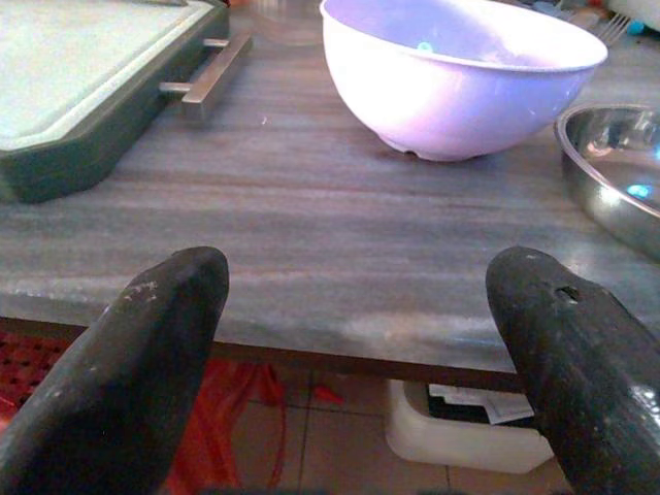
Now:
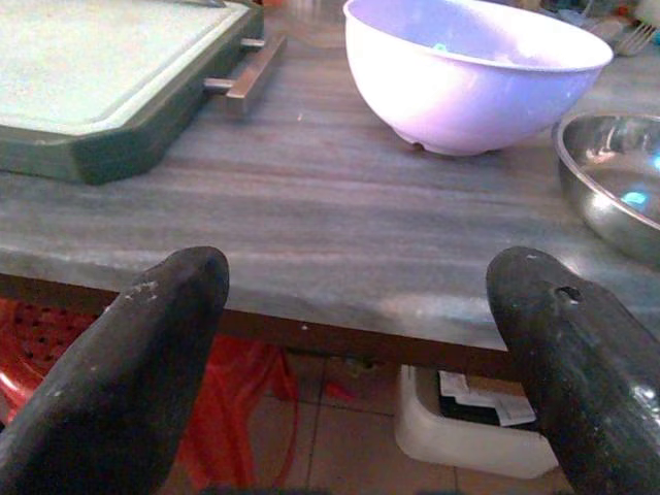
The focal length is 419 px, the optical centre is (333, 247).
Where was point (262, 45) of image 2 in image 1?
[225, 45]
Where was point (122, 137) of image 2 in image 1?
[62, 151]
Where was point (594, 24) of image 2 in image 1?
[570, 15]
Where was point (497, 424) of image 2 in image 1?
[487, 422]
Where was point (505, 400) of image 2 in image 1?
[494, 398]
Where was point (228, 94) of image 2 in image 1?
[184, 99]
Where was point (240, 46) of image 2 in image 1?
[201, 47]
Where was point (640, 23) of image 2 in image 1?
[615, 14]
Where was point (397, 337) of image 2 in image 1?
[366, 362]
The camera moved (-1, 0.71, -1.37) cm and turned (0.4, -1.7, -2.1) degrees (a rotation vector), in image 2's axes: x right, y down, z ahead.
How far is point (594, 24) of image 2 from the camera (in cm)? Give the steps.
Same point in image 1: (570, 15)
Lens distortion: small
Corrected for the turn = (570, 15) rotated by (-0.4, 1.7, 2.1) degrees = (594, 24)
Parallax in x = 594 - 594 = 0 px, too small to triangulate
Depth by eye ≈ 48.2 cm
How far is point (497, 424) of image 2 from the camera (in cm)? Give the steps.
Same point in image 1: (487, 422)
Lens distortion: small
Corrected for the turn = (487, 422) rotated by (-0.4, 1.7, 2.1) degrees = (495, 433)
Parallax in y = 433 - 424 = 9 px, too small to triangulate
Depth by eye ≈ 65.4 cm
